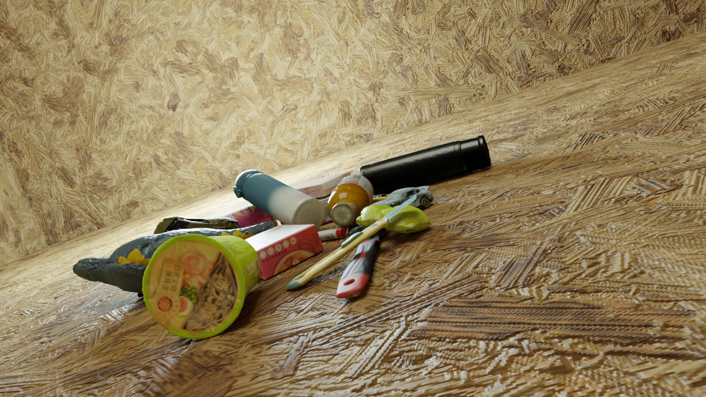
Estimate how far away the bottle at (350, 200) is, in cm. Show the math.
Edge pixels: (365, 177), (333, 221)
Physical size across the view ≈ 9.2 cm
Size in pixels = √((365 − 333)² + (221 − 177)²) = 54 px
Focal length ≈ 510 px
Distance from the camera = focal length × physical size / size in pixels = 510 × 9.2 / 54 = 86.9 cm
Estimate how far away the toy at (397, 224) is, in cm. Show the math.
Edge pixels: (356, 218), (430, 221)
Physical size across the view ≈ 9.9 cm
Size in pixels = √((430 − 356)² + (221 − 218)²) = 74 px
Distance from the camera = focal length × physical size / size in pixels = 510 × 9.9 / 74 = 68.2 cm
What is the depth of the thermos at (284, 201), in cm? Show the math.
Edge pixels: (235, 179), (322, 223)
Physical size across the view ≈ 17.3 cm
Size in pixels = √((322 − 235)² + (223 − 179)²) = 97 px
Distance from the camera = focal length × physical size / size in pixels = 510 × 17.3 / 97 = 91.0 cm
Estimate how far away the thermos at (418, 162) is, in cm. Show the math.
Edge pixels: (370, 182), (489, 150)
Physical size across the view ≈ 23.5 cm
Size in pixels = √((489 − 370)² + (182 − 150)²) = 123 px
Distance from the camera = focal length × physical size / size in pixels = 510 × 23.5 / 123 = 97.4 cm
